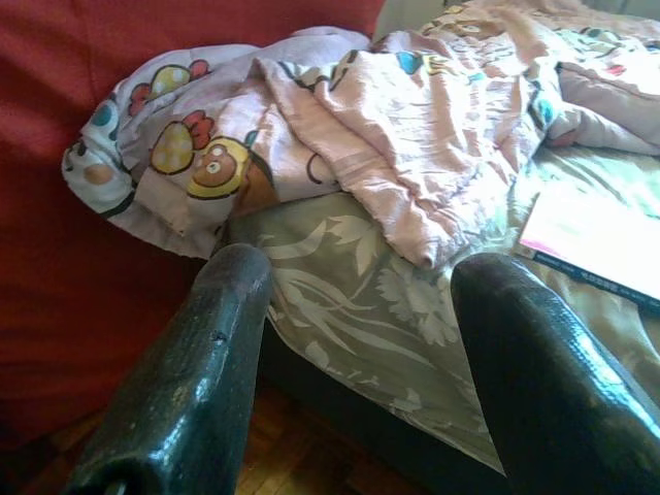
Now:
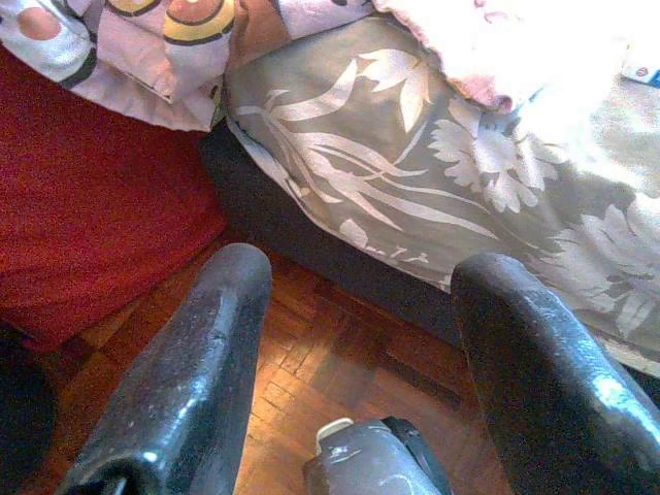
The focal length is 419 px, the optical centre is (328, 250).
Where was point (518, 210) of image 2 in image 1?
[443, 345]
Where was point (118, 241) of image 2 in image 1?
[109, 346]
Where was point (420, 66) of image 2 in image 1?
[372, 229]
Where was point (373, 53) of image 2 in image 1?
[339, 217]
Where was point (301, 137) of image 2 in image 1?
[281, 272]
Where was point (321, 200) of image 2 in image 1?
[292, 324]
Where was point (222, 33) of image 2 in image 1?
[229, 194]
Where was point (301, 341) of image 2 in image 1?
[264, 462]
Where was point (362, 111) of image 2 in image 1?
[328, 258]
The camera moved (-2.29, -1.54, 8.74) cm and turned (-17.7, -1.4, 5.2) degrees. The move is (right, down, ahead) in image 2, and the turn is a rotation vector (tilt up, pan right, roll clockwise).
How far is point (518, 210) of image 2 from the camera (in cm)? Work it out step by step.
Match in image 1: (443, 345)
Lens distortion: small
With the camera's turn undone = (443, 345) rotated by (17.7, 1.4, -5.2) degrees = (454, 203)
Parallax in x = 454 − 518 = -64 px
Pixels from centre = 454 − 328 = 126 px
Depth = (focal length × move right − pixels from centre × move ahead) ÷ parallax = (419 × (-2.29) − 126 × 8.74) ÷ (-64) = (-959.51 − 1101.24) ÷ (-64) = -2060.75 ÷ (-64) = 32.2 cm
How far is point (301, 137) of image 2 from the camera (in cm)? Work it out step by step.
Match in image 1: (281, 272)
Lens distortion: small
With the camera's turn undone = (281, 272) rotated by (17.7, 1.4, -5.2) degrees = (286, 144)
Parallax in x = 286 − 301 = -15 px
Pixels from centre = 286 − 328 = -42 px
Depth = (focal length × move right − pixels from centre × move ahead) ÷ parallax = (419 × (-2.29) − (-42) × 8.74) ÷ (-15) = (-959.51 − (-367.08)) ÷ (-15) = -592.43 ÷ (-15) = 39.5 cm
